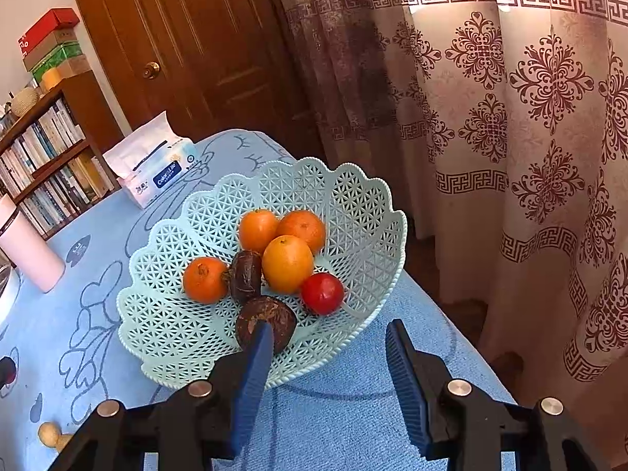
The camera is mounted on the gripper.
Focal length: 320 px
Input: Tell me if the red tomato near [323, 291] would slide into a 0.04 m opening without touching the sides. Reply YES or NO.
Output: YES.
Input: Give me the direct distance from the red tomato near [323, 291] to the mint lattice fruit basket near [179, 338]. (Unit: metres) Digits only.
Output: 0.110
